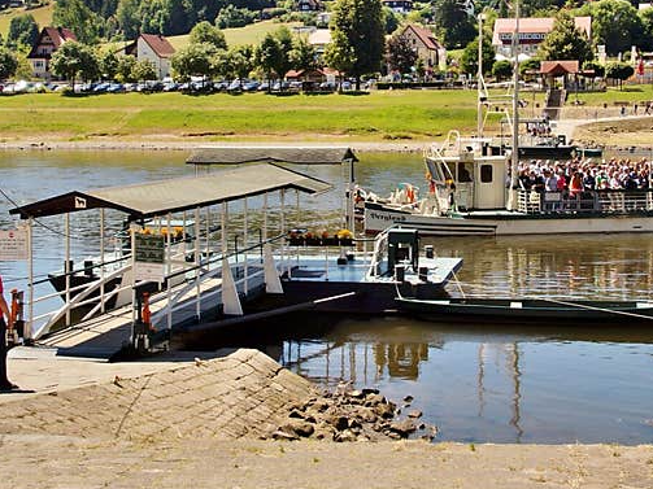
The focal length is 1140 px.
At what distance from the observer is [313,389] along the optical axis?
20352 mm

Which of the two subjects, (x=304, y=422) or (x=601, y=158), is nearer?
(x=304, y=422)

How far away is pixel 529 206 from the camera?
43508 millimetres

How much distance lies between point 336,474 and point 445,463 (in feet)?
5.18

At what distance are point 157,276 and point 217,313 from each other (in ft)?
7.95

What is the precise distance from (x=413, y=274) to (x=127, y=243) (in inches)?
332

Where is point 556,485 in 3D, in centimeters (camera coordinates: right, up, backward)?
(251, -264, -1244)

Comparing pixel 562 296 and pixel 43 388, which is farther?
pixel 562 296

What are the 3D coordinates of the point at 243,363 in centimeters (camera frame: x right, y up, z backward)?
(-141, -203, -1966)

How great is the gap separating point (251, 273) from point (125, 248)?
3959mm

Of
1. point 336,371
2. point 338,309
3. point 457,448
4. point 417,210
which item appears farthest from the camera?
point 417,210

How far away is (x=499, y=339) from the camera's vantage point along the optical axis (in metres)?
26.0

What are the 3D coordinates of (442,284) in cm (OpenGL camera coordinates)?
(291, -101, -2854)

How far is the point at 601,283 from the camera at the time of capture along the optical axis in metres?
33.4

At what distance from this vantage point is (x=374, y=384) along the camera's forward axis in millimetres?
22213

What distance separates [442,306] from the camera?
1083 inches

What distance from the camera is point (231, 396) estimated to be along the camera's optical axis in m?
18.1

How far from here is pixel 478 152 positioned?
4351 centimetres

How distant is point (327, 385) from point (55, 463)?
10110mm

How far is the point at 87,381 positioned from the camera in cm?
1742

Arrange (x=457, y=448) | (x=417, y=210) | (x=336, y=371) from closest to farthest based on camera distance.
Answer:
(x=457, y=448) → (x=336, y=371) → (x=417, y=210)

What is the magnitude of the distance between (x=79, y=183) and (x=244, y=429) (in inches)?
2015

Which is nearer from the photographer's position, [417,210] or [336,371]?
[336,371]
